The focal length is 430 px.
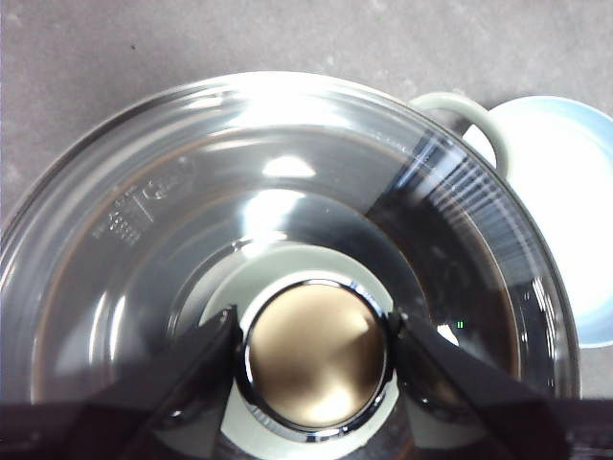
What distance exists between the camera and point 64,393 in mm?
158

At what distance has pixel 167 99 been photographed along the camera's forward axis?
0.161 metres

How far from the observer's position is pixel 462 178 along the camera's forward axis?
184mm

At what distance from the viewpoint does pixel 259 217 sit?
18.8 centimetres

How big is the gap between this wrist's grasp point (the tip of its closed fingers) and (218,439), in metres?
0.047

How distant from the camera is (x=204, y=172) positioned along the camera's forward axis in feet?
0.575

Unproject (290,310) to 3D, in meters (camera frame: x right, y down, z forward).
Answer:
(-0.006, 0.021, 0.111)

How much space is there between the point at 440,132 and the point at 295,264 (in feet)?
0.278

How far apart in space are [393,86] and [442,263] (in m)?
0.218

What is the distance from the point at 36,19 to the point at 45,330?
0.291 metres

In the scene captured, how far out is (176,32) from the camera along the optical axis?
1.141 feet

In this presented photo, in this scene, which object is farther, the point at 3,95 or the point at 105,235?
the point at 3,95

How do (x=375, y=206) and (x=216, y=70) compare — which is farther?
(x=216, y=70)

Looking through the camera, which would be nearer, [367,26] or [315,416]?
[315,416]

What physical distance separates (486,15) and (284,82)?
1.044 feet

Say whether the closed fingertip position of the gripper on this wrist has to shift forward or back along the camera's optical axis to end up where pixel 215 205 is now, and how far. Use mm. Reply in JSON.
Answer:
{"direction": "forward", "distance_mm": 50}

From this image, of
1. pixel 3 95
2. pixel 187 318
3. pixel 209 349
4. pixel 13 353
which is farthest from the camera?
pixel 3 95

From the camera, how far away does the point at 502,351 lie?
18.7 cm

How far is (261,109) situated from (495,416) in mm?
134

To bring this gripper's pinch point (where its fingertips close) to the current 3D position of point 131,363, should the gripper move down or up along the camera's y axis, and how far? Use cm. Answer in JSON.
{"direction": "down", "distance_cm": 2.6}

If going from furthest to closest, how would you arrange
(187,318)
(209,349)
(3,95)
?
(3,95) > (187,318) > (209,349)

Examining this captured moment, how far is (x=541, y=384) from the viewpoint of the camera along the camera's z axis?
18.0 centimetres

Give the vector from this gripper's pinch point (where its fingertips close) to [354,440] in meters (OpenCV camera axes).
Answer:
(0.013, 0.040, 0.007)

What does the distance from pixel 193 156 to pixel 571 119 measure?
0.347m

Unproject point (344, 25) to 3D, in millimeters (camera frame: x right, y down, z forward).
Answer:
(26, -176, 373)

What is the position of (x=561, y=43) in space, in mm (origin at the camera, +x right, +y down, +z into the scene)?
(229, -173, 403)

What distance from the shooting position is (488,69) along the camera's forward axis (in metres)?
0.384
